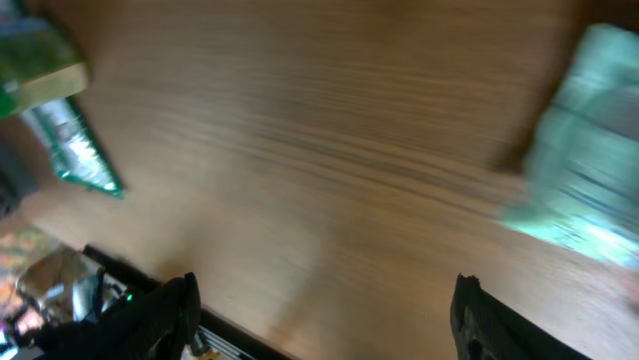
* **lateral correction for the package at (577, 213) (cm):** 9.5 right
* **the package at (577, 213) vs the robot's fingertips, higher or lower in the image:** higher
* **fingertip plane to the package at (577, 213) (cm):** 3.0
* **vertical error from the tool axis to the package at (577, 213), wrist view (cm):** 1.1 up
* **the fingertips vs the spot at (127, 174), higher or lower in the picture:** lower
